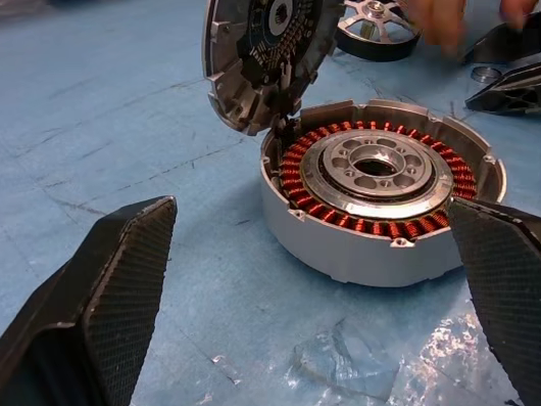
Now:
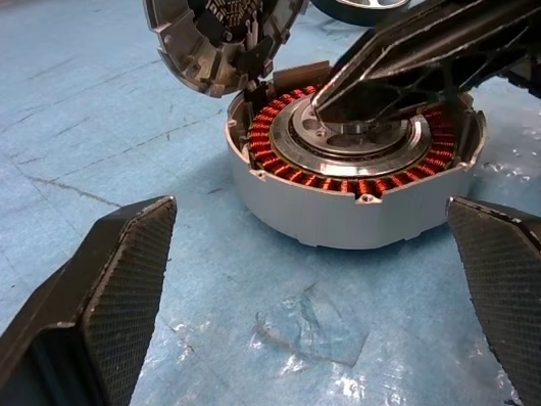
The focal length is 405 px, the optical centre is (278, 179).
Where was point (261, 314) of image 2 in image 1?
[298, 348]
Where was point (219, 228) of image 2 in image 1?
[250, 260]
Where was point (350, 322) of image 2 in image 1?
[380, 357]
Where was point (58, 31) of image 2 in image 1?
[74, 49]
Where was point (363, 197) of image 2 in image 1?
[397, 241]
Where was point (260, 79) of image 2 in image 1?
[289, 116]
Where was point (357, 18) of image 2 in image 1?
[369, 54]
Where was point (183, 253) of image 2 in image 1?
[216, 284]
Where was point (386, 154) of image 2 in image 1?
[412, 197]
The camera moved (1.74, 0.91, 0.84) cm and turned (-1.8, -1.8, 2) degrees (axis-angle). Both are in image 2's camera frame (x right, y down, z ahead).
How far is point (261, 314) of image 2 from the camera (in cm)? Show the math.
In image 1: (298, 348)
Lens distortion: small
Corrected for the turn = (298, 348) rotated by (1.8, 1.8, -2) degrees = (316, 333)
Disparity in x = 316 - 261 = 55 px
Pixels from centre = 316 - 278 = 38 px
Depth = (focal length * move right - pixels from centre * move ahead) / disparity = (405 * 1.74 - 38 * 0.84) / 55 = (704.7 - 31.92) / 55 = 672.78 / 55 = 12.2 cm
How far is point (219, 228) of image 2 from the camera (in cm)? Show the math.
In image 1: (250, 260)
Lens distortion: small
Corrected for the turn = (250, 260) rotated by (1.8, 1.8, -2) degrees = (265, 247)
Disparity in x = 265 - 219 = 46 px
Pixels from centre = 265 - 278 = -13 px
Depth = (focal length * move right - pixels from centre * move ahead) / disparity = (405 * 1.74 - (-13) * 0.84) / 46 = (704.7 - (-10.92)) / 46 = 715.62 / 46 = 15.6 cm
